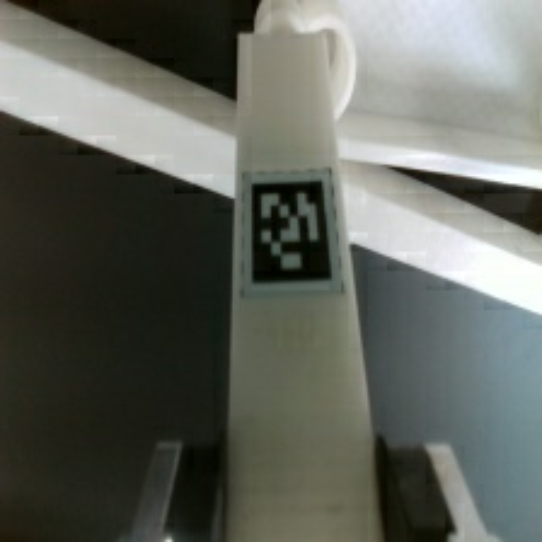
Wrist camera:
the point at (x=347, y=122) depth (from camera) (cm) = 22.3
the point at (x=64, y=306) depth (from camera) (cm) = 26.2
the point at (x=410, y=209) depth (from camera) (cm) = 23.1
the point at (x=141, y=30) depth (from camera) (cm) = 20.9
the point at (x=194, y=368) depth (from camera) (cm) = 28.9
the point at (x=52, y=182) depth (from camera) (cm) = 23.3
